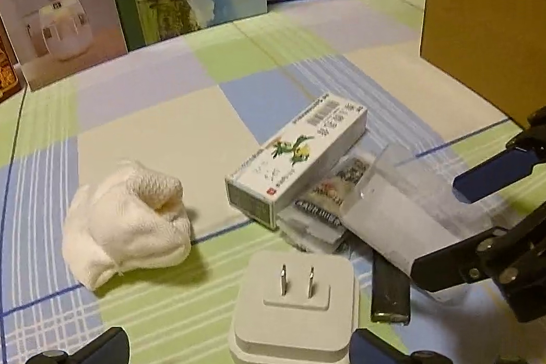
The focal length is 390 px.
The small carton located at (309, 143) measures 4 centimetres across.
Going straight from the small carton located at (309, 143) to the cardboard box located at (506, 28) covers 23 centimetres.
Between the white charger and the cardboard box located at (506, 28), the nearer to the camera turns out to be the white charger.
